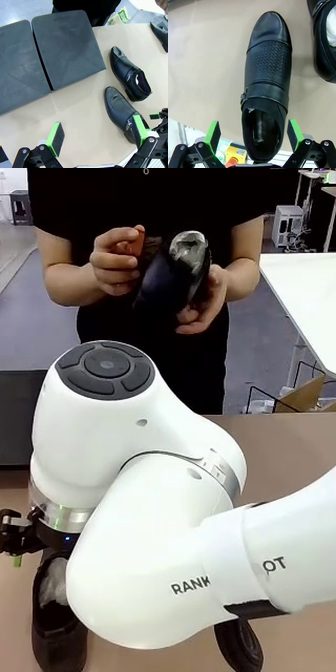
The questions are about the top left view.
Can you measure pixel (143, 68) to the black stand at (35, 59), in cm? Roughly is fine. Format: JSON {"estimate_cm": 54}
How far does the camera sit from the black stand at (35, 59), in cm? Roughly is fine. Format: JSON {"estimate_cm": 36}
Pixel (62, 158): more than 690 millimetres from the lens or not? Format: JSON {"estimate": false}
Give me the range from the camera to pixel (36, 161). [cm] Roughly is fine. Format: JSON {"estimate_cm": 9}
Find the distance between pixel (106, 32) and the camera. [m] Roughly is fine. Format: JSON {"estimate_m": 0.61}
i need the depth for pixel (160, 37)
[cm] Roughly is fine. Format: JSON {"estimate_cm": 76}
